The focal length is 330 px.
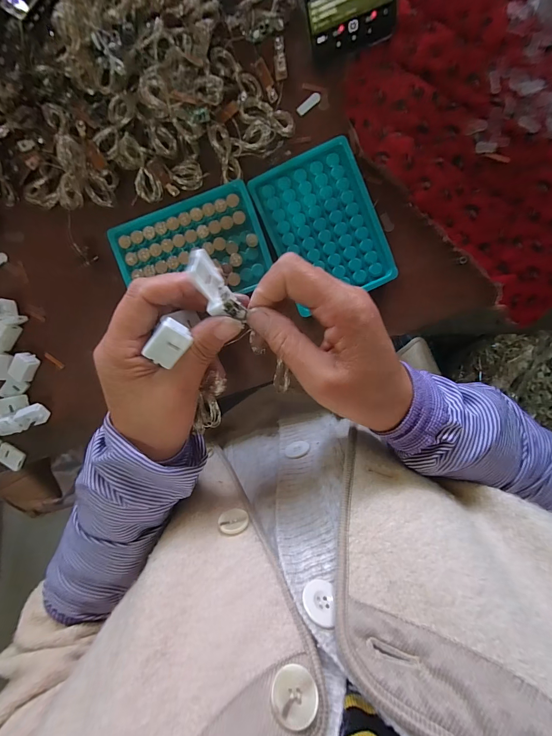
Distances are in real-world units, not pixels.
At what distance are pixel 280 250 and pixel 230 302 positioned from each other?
13.3cm

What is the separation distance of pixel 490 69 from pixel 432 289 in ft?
0.633

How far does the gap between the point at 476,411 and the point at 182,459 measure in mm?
217

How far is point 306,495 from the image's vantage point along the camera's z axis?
0.853 ft

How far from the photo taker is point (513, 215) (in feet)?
0.980

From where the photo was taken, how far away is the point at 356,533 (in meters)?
0.210

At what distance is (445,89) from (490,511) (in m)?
0.351

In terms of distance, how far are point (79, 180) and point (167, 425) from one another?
24.3 cm

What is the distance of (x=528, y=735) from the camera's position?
0.128 m

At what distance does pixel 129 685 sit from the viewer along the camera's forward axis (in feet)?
0.554

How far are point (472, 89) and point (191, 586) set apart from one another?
0.452 metres

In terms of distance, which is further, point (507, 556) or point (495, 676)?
point (507, 556)

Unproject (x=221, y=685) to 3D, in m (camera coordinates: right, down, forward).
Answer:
(-0.027, 0.158, 0.163)

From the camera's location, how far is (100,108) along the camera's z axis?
286mm

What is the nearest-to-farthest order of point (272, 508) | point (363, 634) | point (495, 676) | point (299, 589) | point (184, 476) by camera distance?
1. point (495, 676)
2. point (363, 634)
3. point (299, 589)
4. point (184, 476)
5. point (272, 508)

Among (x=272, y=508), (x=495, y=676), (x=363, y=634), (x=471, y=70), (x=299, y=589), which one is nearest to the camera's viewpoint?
(x=495, y=676)

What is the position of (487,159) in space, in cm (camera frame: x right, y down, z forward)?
(19.1, -18.9, 29.8)

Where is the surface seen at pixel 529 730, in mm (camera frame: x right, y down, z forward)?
(99, 142, 129)

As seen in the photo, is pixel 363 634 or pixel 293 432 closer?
pixel 363 634

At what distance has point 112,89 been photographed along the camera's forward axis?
0.905 feet

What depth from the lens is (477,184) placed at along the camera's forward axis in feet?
0.981

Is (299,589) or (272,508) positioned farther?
(272,508)

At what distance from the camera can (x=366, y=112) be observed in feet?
0.956
